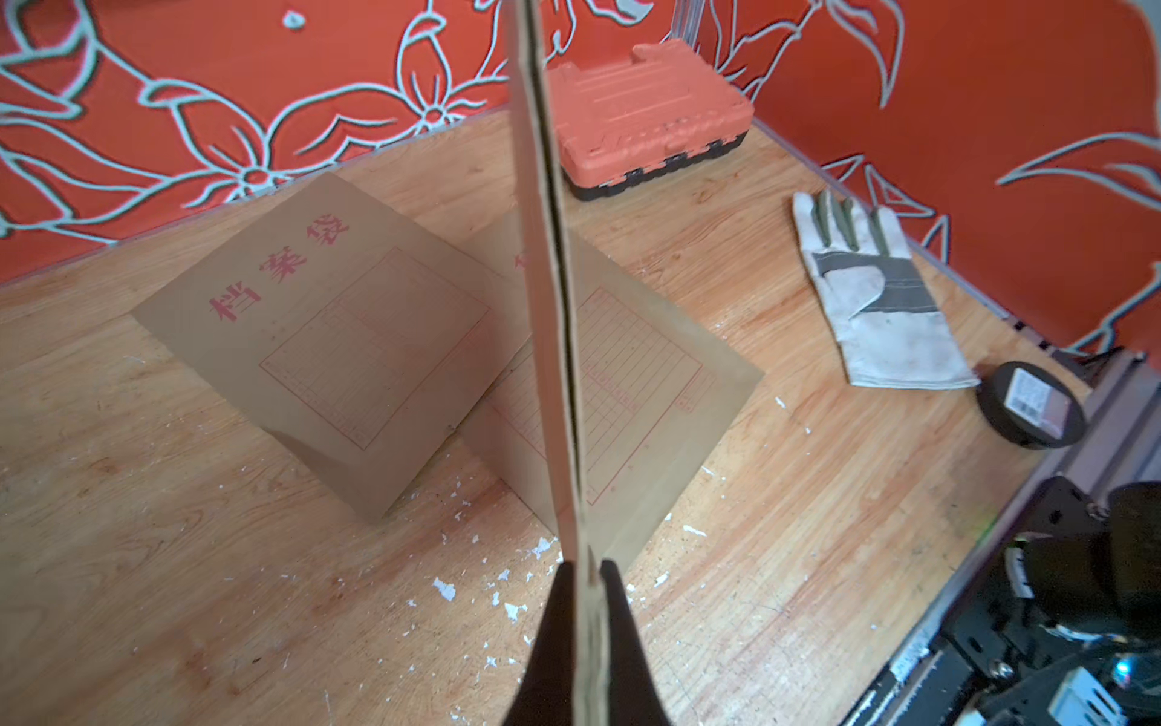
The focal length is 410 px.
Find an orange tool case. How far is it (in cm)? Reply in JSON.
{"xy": [650, 114], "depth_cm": 50.8}
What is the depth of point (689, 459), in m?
0.36
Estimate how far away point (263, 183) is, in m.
0.51
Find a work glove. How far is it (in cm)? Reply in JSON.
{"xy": [889, 323], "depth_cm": 44.3}
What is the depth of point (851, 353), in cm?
42.2
